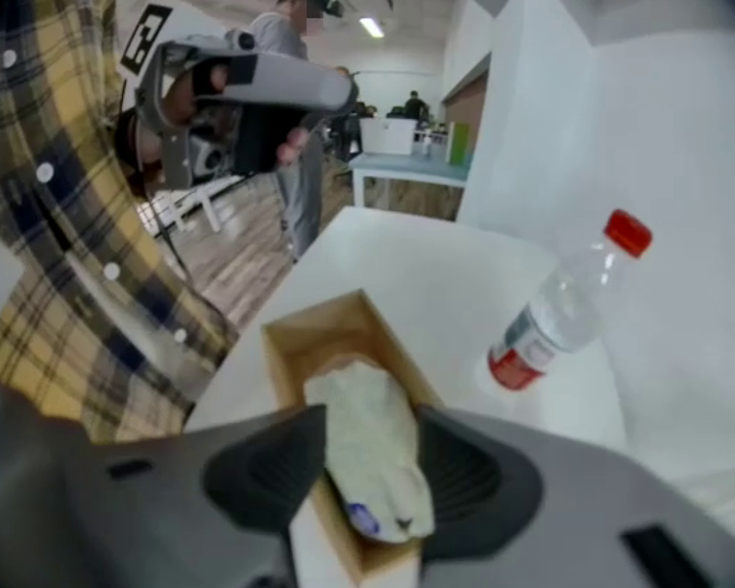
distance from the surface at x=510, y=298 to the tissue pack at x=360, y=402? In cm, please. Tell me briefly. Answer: About 32.7 centimetres.
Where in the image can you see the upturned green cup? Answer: I don't see an upturned green cup.
